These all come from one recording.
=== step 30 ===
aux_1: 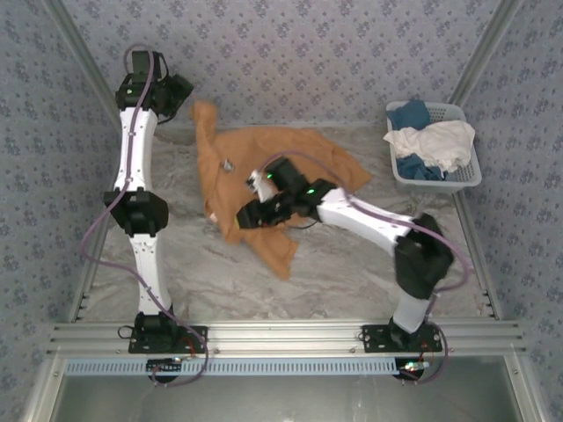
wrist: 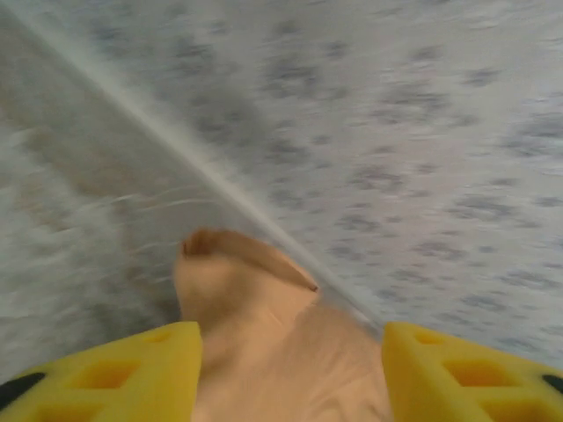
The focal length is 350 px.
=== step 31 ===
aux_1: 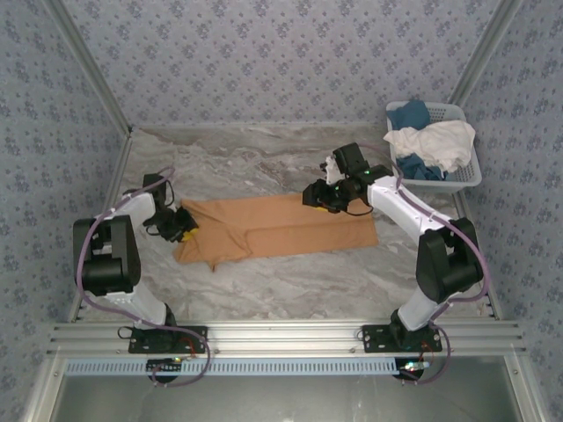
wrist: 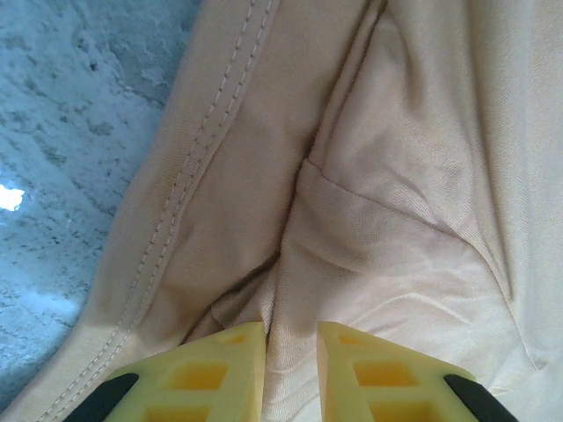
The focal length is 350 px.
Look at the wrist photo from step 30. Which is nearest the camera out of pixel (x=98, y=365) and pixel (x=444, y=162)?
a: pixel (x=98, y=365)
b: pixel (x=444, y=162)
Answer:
a
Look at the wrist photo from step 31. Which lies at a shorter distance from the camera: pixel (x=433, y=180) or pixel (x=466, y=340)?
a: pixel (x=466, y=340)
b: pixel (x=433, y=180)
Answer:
b
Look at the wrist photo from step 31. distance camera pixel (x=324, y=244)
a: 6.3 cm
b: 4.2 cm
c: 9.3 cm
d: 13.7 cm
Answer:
c
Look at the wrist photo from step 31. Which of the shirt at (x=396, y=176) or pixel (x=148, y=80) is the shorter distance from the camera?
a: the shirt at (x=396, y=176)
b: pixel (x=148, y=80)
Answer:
b
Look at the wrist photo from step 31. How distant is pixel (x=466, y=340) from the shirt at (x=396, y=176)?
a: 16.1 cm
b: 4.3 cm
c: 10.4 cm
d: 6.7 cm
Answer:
c
